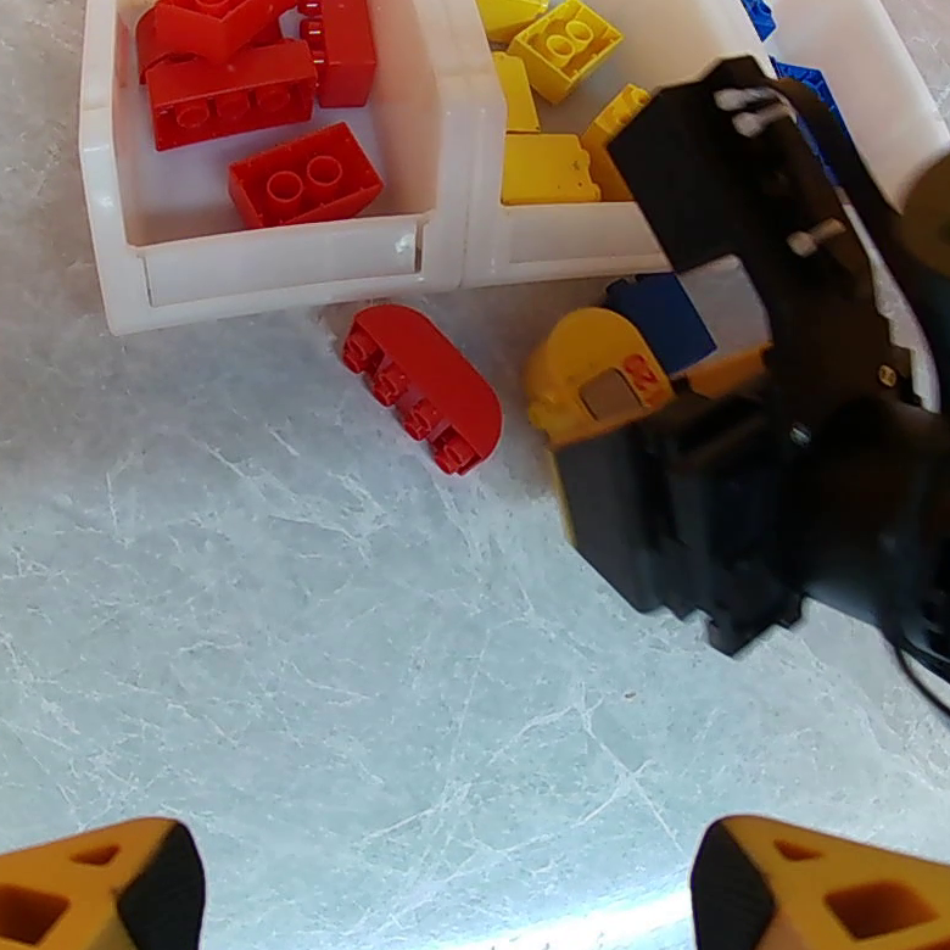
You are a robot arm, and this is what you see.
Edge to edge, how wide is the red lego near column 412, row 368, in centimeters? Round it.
Just about 3 cm.
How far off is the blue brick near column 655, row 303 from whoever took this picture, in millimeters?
The blue brick near column 655, row 303 sits about 311 mm away.
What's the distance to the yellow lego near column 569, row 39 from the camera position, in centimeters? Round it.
It's about 33 cm away.
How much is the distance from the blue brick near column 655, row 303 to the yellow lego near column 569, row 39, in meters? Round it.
Estimated: 0.13 m.
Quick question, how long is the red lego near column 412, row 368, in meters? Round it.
around 0.06 m
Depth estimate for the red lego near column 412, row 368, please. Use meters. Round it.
Somewhere near 0.27 m.
